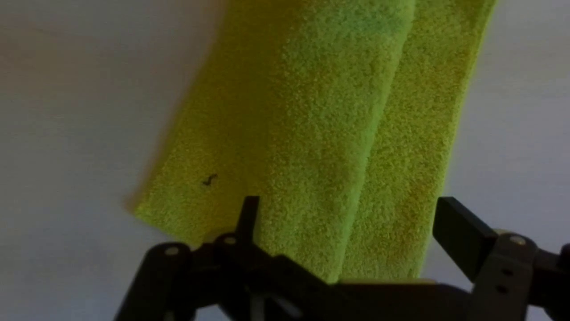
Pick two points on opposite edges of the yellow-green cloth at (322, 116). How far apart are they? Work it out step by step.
Actual span ≈ 15.7 cm
Endpoints: (195, 81), (449, 151)
Span in the image = sqrt((449 - 195)^2 + (151 - 81)^2) = 263 px
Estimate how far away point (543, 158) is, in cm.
19.9
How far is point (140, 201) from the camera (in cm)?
20.3
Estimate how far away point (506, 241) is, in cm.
11.4
